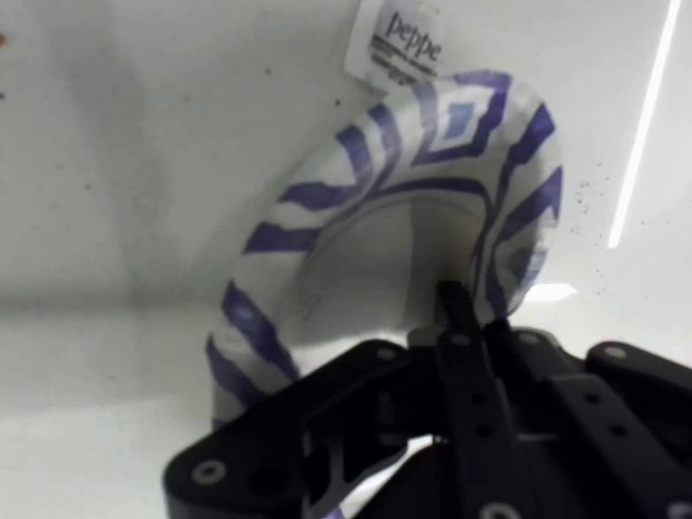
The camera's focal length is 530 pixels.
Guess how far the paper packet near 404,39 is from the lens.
about 14.1 centimeters
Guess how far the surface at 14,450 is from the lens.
about 11.8 centimeters
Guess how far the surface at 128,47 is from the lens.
about 10.8 centimeters
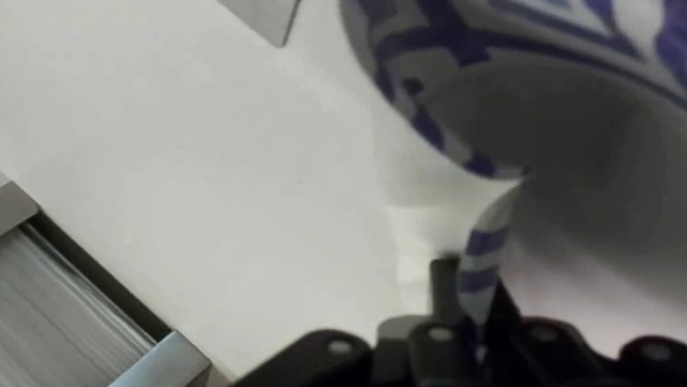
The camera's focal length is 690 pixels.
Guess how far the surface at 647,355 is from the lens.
about 11.9 centimeters
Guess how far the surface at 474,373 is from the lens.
about 11.1 centimeters
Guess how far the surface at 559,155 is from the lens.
about 15.1 centimeters
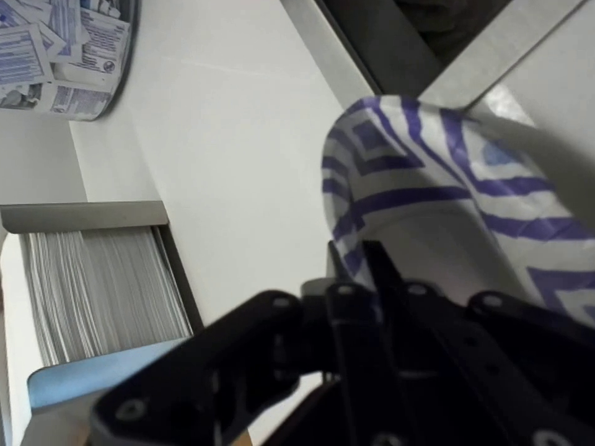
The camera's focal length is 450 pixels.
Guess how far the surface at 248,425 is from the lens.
about 10.9 centimeters
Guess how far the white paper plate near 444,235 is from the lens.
about 16.9 centimeters
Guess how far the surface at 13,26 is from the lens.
about 33.3 centimeters
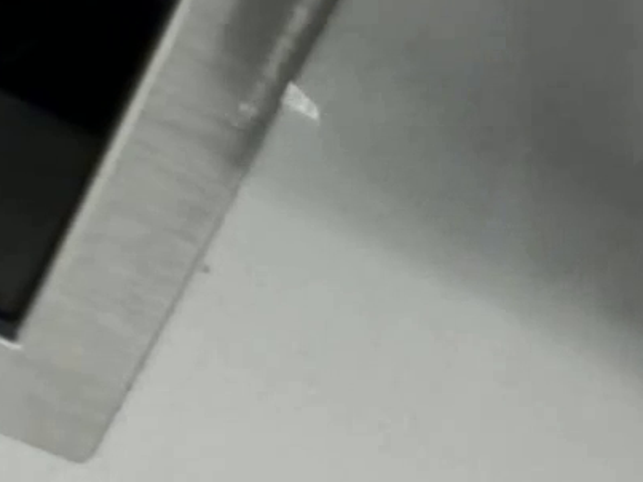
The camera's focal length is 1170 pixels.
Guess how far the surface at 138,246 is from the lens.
about 18.1 centimeters
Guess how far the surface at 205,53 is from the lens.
about 16.8 centimeters
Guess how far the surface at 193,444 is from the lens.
about 19.6 centimeters
